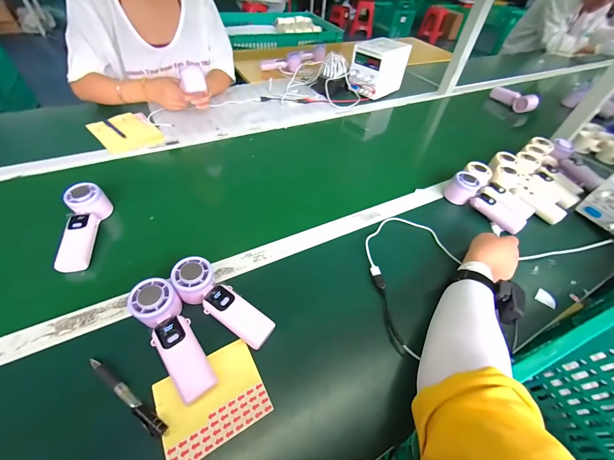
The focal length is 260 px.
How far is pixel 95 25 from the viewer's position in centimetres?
69.0

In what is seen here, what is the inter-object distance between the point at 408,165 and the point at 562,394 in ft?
3.21

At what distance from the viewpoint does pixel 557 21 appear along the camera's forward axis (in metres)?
1.58

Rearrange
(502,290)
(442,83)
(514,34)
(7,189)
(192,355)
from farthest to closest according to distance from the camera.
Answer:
(514,34)
(442,83)
(7,189)
(502,290)
(192,355)

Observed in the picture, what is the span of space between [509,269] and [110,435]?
688 mm

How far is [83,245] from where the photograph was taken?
1.424 feet

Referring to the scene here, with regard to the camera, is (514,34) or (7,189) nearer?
(7,189)

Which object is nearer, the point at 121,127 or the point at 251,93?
the point at 121,127

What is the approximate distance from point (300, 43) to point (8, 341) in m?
1.55

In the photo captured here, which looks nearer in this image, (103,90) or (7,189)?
(7,189)

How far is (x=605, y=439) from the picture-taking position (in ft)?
1.63

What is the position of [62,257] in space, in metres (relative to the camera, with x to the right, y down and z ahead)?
(-0.391, 0.044, 0.417)

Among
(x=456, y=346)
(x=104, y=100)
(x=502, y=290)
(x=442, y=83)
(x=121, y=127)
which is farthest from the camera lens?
(x=442, y=83)

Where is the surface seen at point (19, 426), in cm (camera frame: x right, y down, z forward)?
(-38.8, 26.6, 35.2)

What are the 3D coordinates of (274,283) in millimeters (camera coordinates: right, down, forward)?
(-59, 98, 479)

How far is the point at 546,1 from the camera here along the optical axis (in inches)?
61.89

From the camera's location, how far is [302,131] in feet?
2.77

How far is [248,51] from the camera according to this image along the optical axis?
1297 mm

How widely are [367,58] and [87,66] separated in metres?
0.84

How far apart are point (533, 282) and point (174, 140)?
84.4 cm

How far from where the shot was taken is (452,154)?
122.9 centimetres

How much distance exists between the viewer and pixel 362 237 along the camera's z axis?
0.50 m

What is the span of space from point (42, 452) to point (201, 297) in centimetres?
29.8
